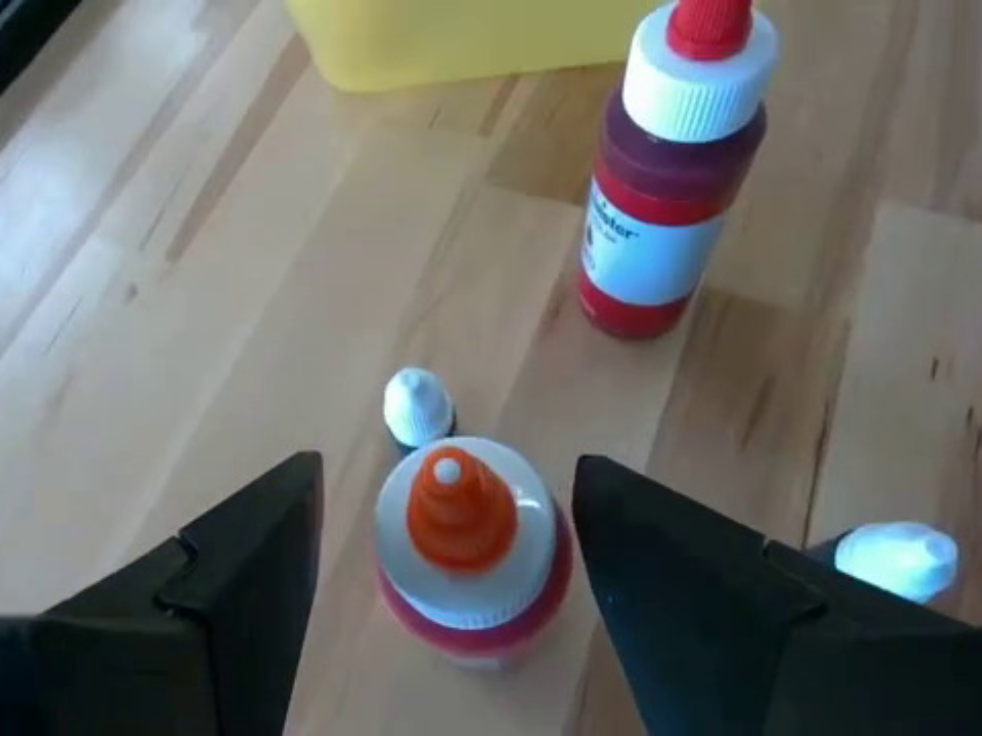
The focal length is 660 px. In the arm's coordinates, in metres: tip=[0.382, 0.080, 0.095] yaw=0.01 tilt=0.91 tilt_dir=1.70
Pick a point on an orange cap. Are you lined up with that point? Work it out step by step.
Orange cap: pixel (453, 536)
Where the gripper would land if lowered vertically: (460, 490)
Offset right in the image ≈ -0.002 m
Offset up in the image ≈ -0.009 m
Image right, in the arm's axes = (cos(yaw), sin(yaw)) = (cos(0.01), sin(0.01)) = (1.000, 0.010)
Image up, in the arm's axes = (-sin(yaw), cos(yaw)) = (-0.010, 1.000)
Move = offset right × image right + offset up × image up = -0.002 × (1.000, 0.010) + (-0.009) × (-0.010, 1.000) = (-0.002, -0.009) m
Target = tip + move = (0.382, 0.080) + (-0.002, -0.009) = (0.380, 0.071) m
Length of the move = √((-0.002)² + (-0.009)²) = 0.009 m
Lined up (within 0.02 m)? 0.009 < 0.02, so yes
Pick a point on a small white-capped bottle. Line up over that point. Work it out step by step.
Small white-capped bottle: pixel (416, 401)
Where the gripper would land if lowered vertically: (460, 490)
Offset right in the image ≈ -0.014 m
Offset up in the image ≈ 0.043 m
Image right, in the arm's axes = (cos(yaw), sin(yaw)) = (cos(0.01), sin(0.01)) = (1.000, 0.010)
Image up, in the arm's axes = (-sin(yaw), cos(yaw)) = (-0.010, 1.000)
Move = offset right × image right + offset up × image up = -0.014 × (1.000, 0.010) + 0.043 × (-0.010, 1.000) = (-0.014, 0.043) m
Target = tip + move = (0.382, 0.080) + (-0.014, 0.043) = (0.368, 0.123) m
Length of the move = √((-0.014)² + 0.043²) = 0.045 m
Lined up before the move (within 0.02 m)? 0.045 ≥ 0.02, so no
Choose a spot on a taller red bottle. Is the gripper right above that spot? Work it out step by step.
Taller red bottle: pixel (663, 178)
Where the gripper would land if lowered vertically: (460, 490)
Offset right in the image ≈ 0.047 m
Offset up in the image ≈ 0.073 m
Image right, in the arm's axes = (cos(yaw), sin(yaw)) = (cos(0.01), sin(0.01)) = (1.000, 0.010)
Image up, in the arm's axes = (-sin(yaw), cos(yaw)) = (-0.010, 1.000)
Move = offset right × image right + offset up × image up = 0.047 × (1.000, 0.010) + 0.073 × (-0.010, 1.000) = (0.046, 0.073) m
Target = tip + move = (0.382, 0.080) + (0.046, 0.073) = (0.428, 0.153) m
Length of the move = √(0.046² + 0.073²) = 0.086 m
Lined up (within 0.02 m)? 0.086 ≥ 0.02, so no
